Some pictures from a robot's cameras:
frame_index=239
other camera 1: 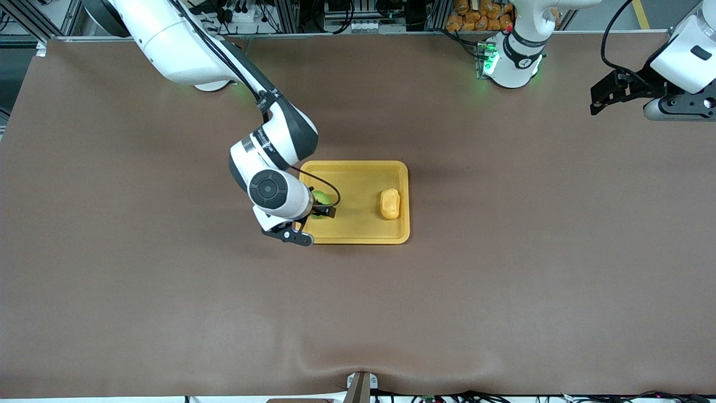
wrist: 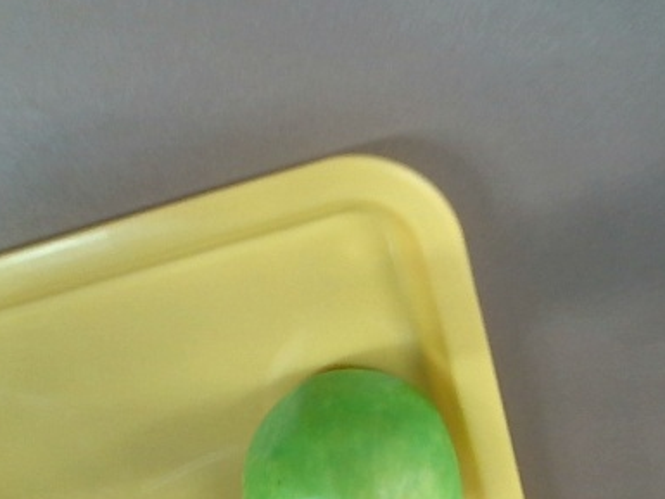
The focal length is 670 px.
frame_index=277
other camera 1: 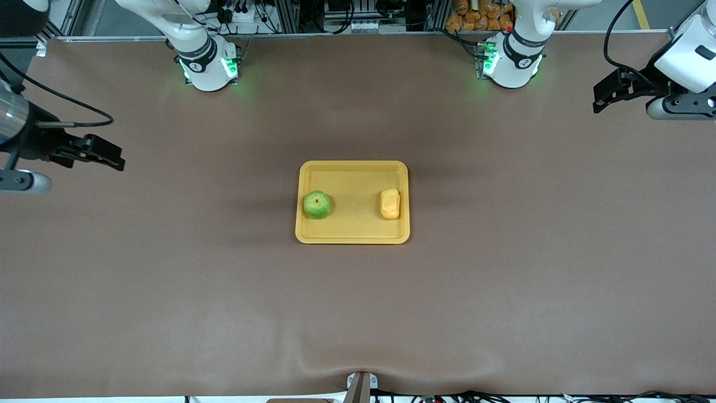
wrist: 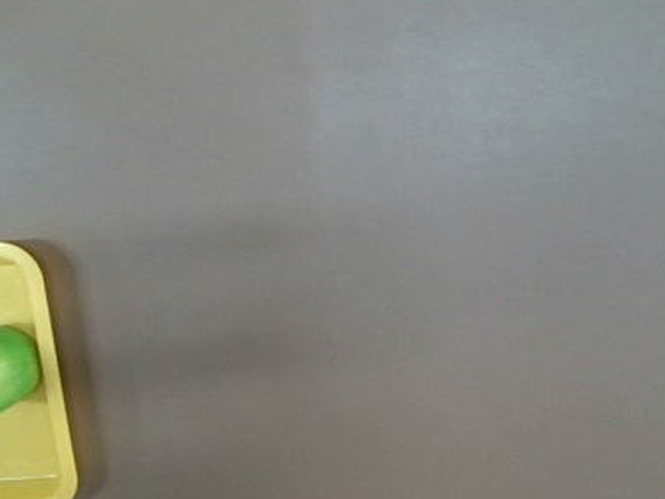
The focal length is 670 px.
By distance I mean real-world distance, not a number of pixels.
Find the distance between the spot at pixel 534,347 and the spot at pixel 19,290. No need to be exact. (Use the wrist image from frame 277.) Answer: 487 millimeters.
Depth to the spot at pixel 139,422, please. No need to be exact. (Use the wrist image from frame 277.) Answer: 650 millimeters.
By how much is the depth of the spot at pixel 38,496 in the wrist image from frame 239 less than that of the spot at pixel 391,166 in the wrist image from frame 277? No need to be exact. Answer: 320 millimeters.
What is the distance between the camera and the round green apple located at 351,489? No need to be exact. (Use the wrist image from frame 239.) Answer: 205 millimeters.
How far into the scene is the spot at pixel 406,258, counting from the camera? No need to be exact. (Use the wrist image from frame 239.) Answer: 242 millimeters.
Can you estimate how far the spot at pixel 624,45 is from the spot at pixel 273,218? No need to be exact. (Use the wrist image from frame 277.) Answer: 344 millimeters.
